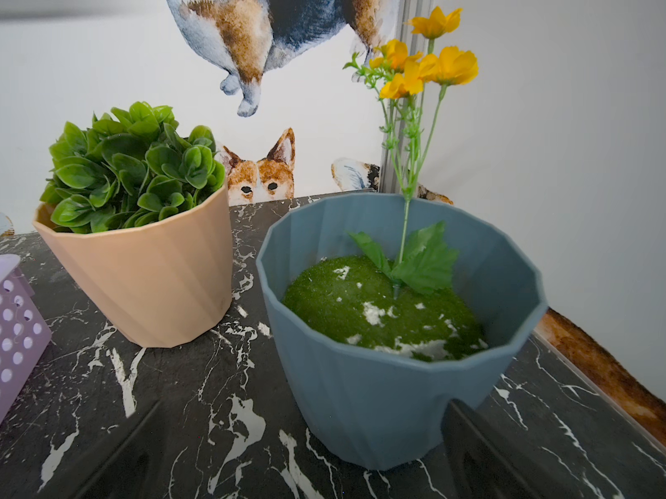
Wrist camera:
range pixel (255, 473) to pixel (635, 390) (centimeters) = 31.4
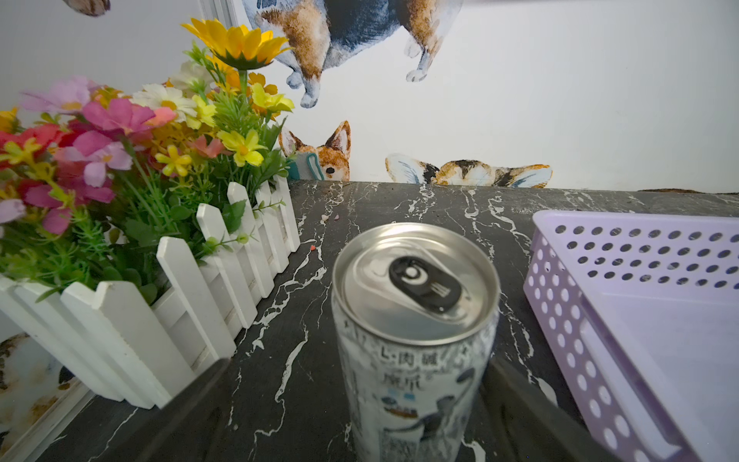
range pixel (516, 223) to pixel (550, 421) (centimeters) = 35.3
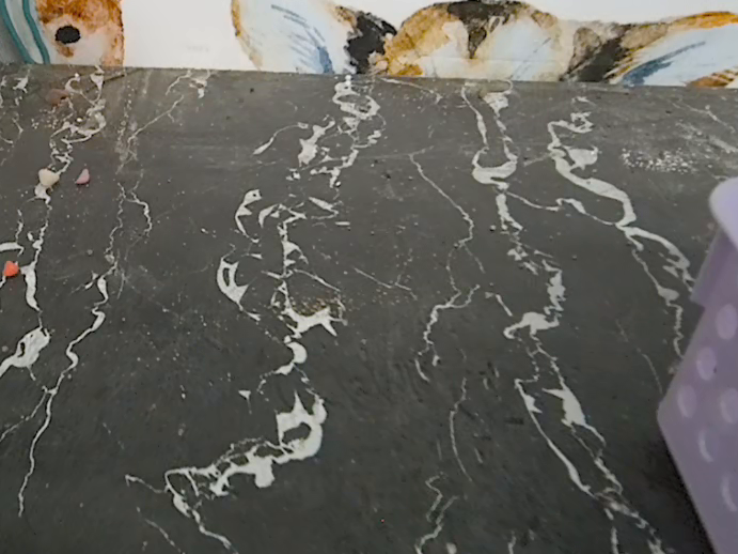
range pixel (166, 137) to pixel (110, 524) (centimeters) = 23.1
